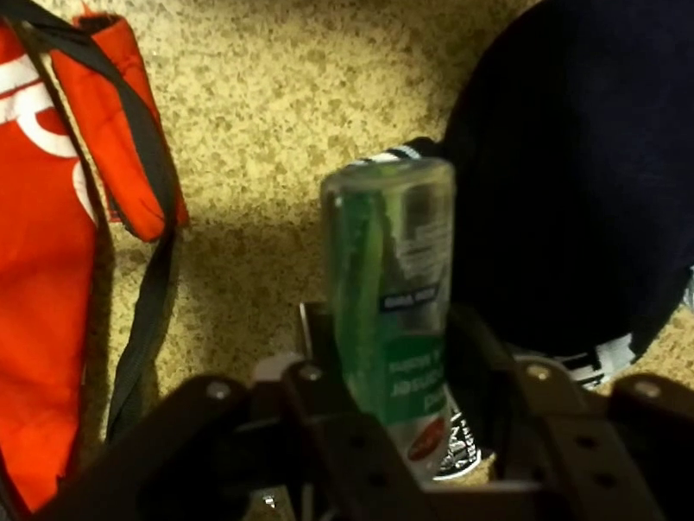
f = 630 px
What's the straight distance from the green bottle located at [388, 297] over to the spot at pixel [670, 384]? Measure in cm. The distance is about 5.8 centimeters.
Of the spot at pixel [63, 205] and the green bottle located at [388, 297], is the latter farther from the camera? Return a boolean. False
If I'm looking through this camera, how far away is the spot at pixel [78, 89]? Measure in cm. It's about 28.5 centimeters away.
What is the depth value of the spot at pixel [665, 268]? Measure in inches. Depth: 14.6 inches.
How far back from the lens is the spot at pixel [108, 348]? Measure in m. Approximately 0.348 meters.
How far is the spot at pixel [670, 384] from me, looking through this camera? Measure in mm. Somewhere near 128 millimeters.
